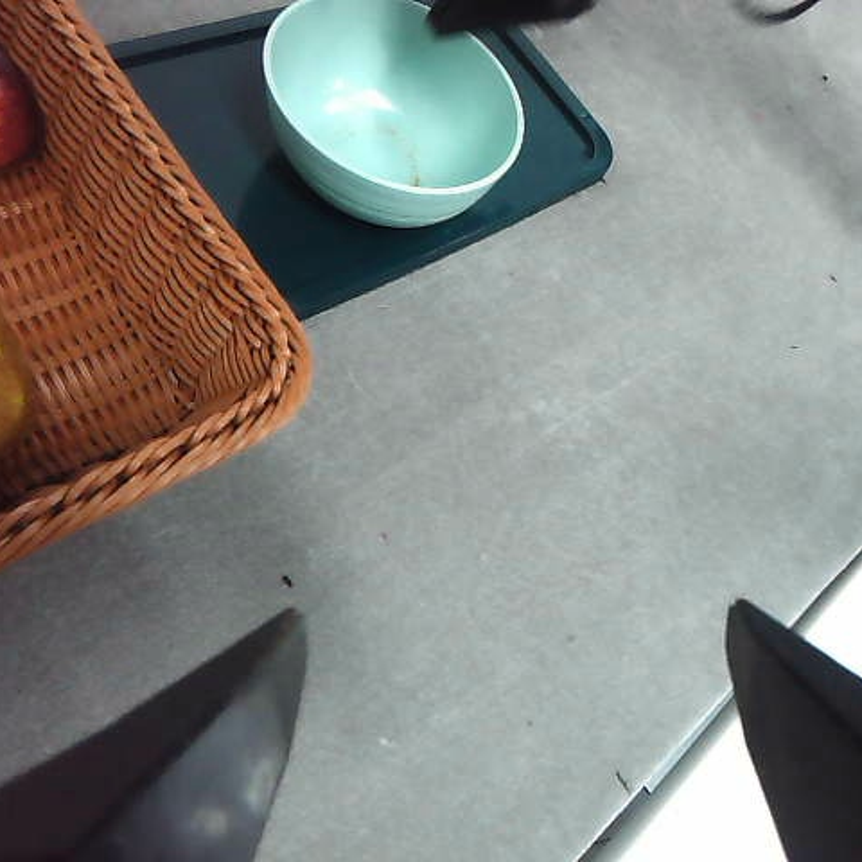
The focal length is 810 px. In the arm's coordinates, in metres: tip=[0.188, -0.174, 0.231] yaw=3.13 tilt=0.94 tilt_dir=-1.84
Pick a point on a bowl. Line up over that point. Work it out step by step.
Bowl: at (395, 117)
Going straight down, the gripper lands at: (336, 800)
Offset right in the picture ≈ -0.009 m, ignoring height (the point only appears right of the landing spot because of the viewpoint)
Offset up in the picture ≈ 0.330 m
Picture right, in the arm's axes = (cos(yaw), sin(yaw)) = (cos(3.13), sin(3.13)) = (-1.000, 0.012)
Picture up, in the arm's axes = (-sin(yaw), cos(yaw)) = (-0.012, -1.000)
Move = offset right · picture right + offset up · picture up = -0.009 · (-1.000, 0.012) + 0.330 · (-0.012, -1.000) = (0.005, -0.330) m
New position = tip + move = (0.188, -0.174) + (0.005, -0.330) = (0.193, -0.504) m
Length of the move = √(0.005² + (-0.330)²) = 0.330 m
Lined up before the move (within 0.02 m)? 0.330 ≥ 0.02, so no
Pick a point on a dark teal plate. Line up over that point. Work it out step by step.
Dark teal plate: at (196, 76)
Going straight down, the gripper lands at: (336, 800)
Offset right in the picture ≈ -0.108 m
Offset up in the picture ≈ 0.323 m
Picture right, in the arm's axes = (cos(yaw), sin(yaw)) = (cos(3.13), sin(3.13)) = (-1.000, 0.012)
Picture up, in the arm's axes = (-sin(yaw), cos(yaw)) = (-0.012, -1.000)
Move = offset right · picture right + offset up · picture up = -0.108 · (-1.000, 0.012) + 0.323 · (-0.012, -1.000) = (0.104, -0.324) m
New position = tip + move = (0.188, -0.174) + (0.104, -0.324) = (0.292, -0.498) m
Length of the move = √(0.104² + (-0.324)²) = 0.340 m
Lined up before the move (within 0.02 m)? 0.340 ≥ 0.02, so no
